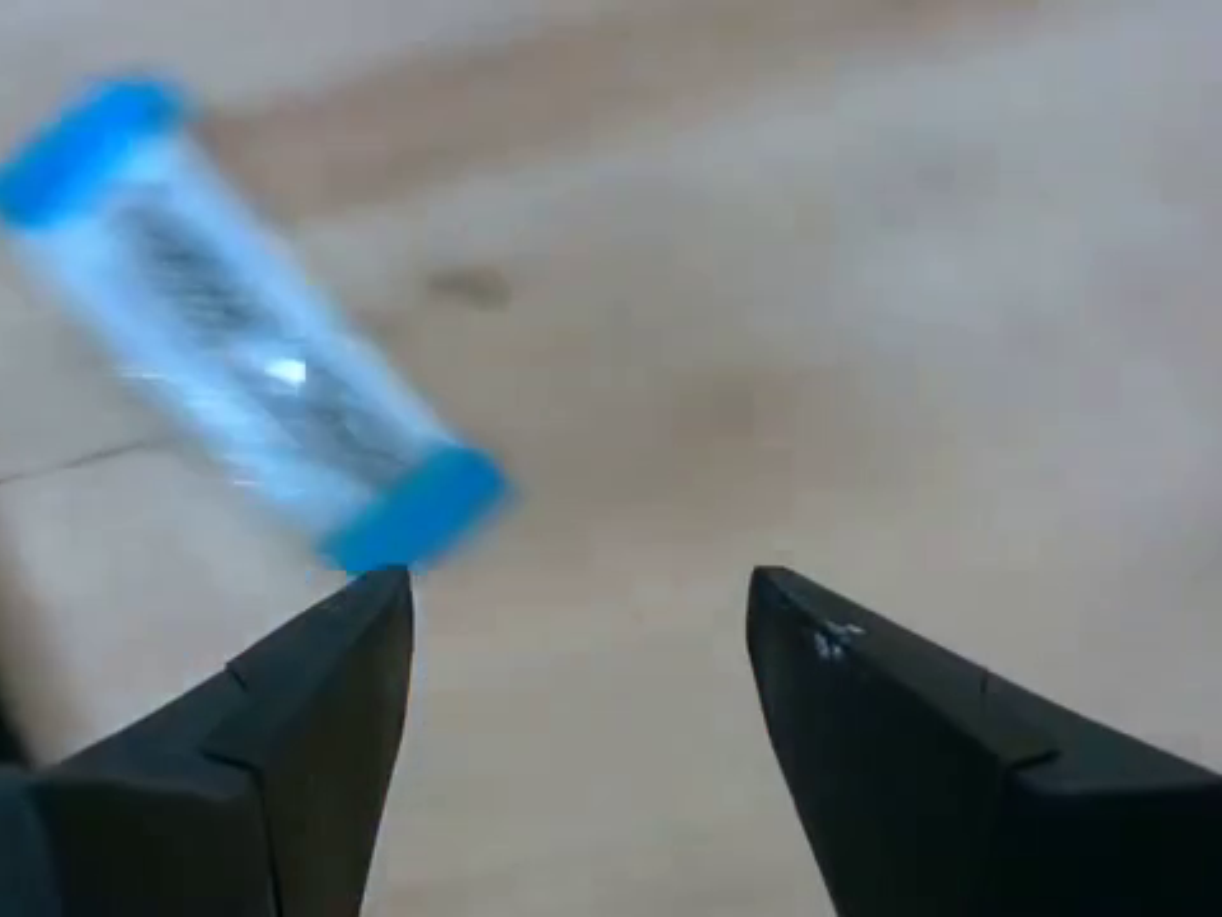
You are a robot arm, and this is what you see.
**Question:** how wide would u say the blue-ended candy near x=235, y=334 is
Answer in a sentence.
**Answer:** The real width of the blue-ended candy near x=235, y=334 is roughly 0.036 m.

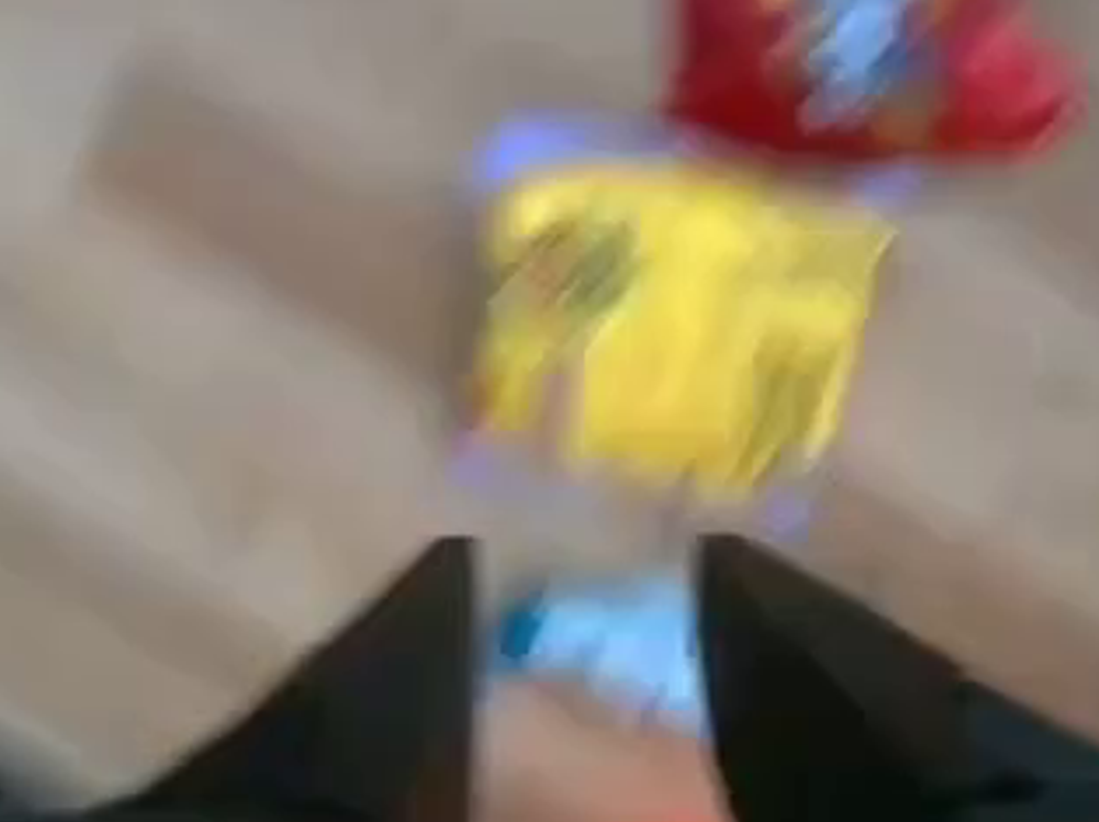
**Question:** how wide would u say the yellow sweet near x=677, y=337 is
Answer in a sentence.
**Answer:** The real width of the yellow sweet near x=677, y=337 is roughly 0.075 m.

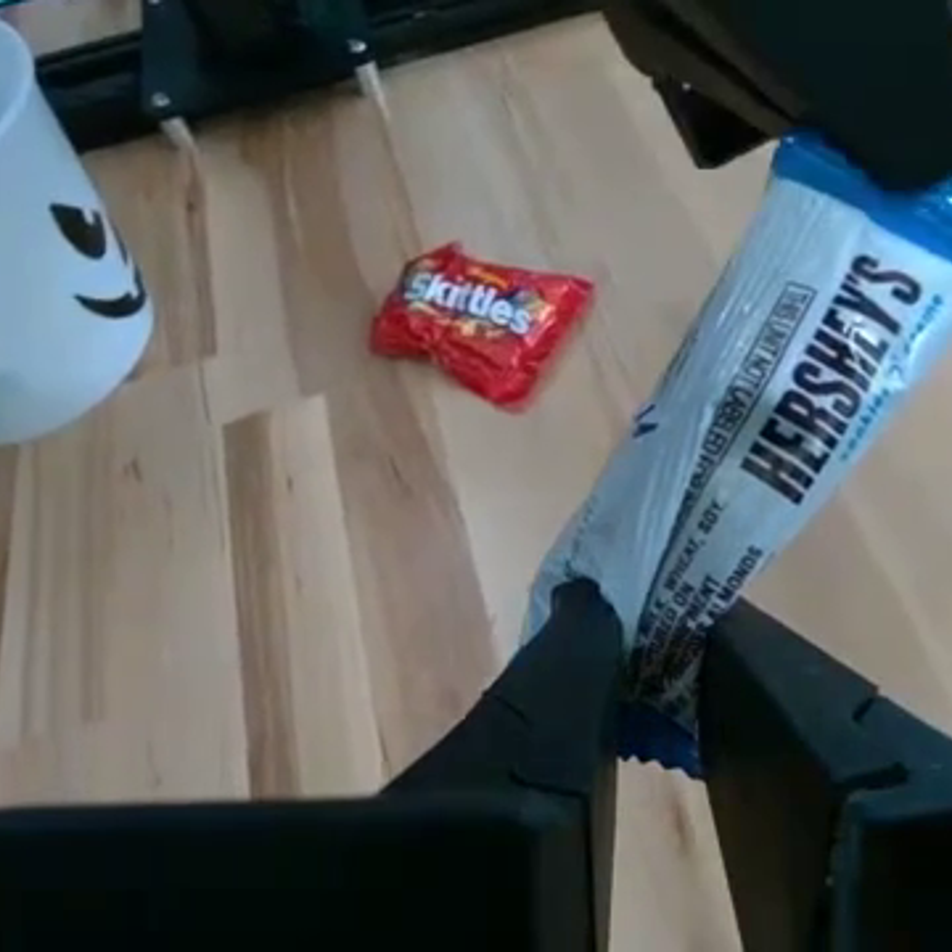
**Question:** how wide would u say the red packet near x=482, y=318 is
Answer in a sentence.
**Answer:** The real width of the red packet near x=482, y=318 is roughly 0.054 m.

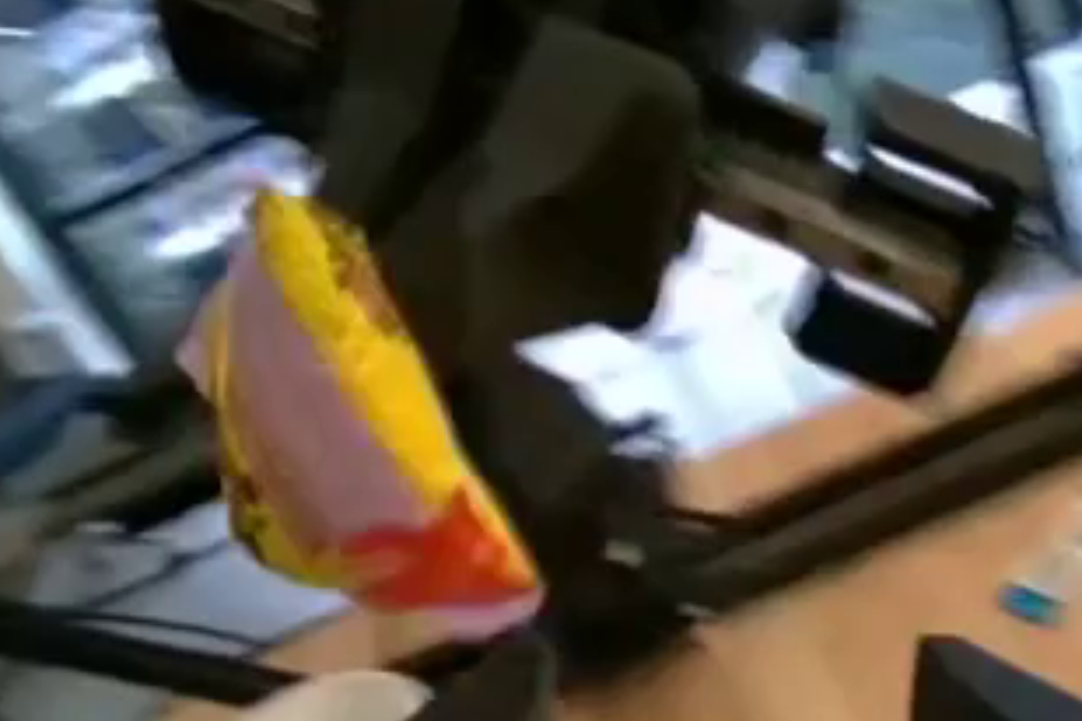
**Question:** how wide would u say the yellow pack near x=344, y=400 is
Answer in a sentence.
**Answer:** The real width of the yellow pack near x=344, y=400 is roughly 0.031 m.

